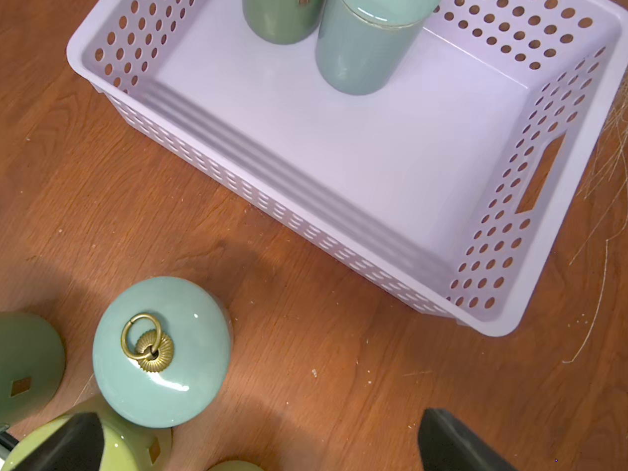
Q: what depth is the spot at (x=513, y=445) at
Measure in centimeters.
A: 29.9 cm
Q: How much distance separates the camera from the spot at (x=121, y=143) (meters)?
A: 0.278 m
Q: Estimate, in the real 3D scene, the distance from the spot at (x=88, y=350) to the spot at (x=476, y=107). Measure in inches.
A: 15.7 in
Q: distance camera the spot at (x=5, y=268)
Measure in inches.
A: 9.5 in
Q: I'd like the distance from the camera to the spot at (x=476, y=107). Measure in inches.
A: 13.7 in
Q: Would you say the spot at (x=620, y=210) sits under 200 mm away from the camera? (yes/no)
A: no
